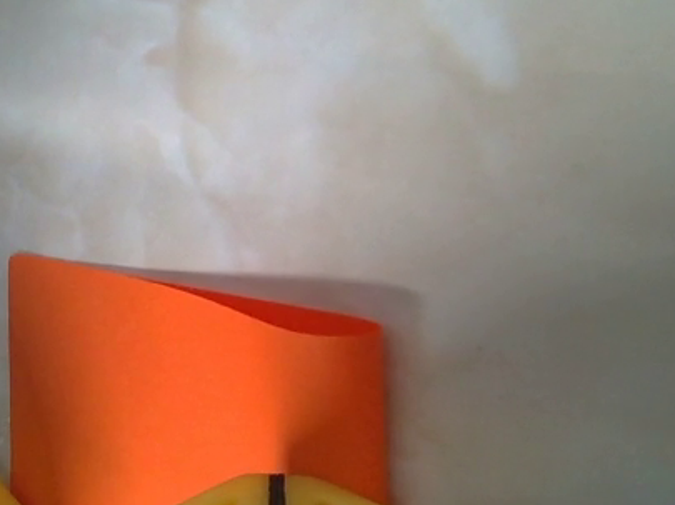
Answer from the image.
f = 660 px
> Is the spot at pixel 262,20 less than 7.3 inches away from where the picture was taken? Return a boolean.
true
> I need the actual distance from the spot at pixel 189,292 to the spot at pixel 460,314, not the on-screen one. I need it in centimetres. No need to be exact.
5 centimetres
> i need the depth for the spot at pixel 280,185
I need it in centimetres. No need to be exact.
9 centimetres
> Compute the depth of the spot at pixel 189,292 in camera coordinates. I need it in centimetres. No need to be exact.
10 centimetres
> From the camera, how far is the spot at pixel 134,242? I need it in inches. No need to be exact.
5 inches
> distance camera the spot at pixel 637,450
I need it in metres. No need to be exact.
0.07 metres
